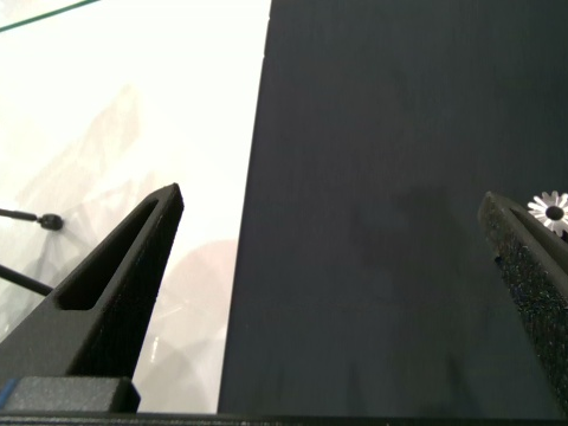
Estimate the distance from the camera to the black mat seen at (395, 178). ~49.0 centimetres
What's the camera's distance to the silver gear seen at (555, 213)? ~38.5 centimetres
Say the depth of the spot at pixel (479, 102). ~49.0 centimetres
What is the distance between the camera and the spot at pixel (239, 355)? ~47.1 centimetres
Guess how far the spot at pixel (226, 348) is from the lens. ~48.2 centimetres
Estimate, in the real 3D scene, the distance from the silver gear seen at (555, 213) to the spot at pixel (438, 232). ~11.9 centimetres
From where this photo was taken, how far away is the spot at pixel (433, 146)? ~48.8 centimetres
What depth would a depth sensor at the camera report for the spot at pixel (277, 339)? ~46.3 centimetres
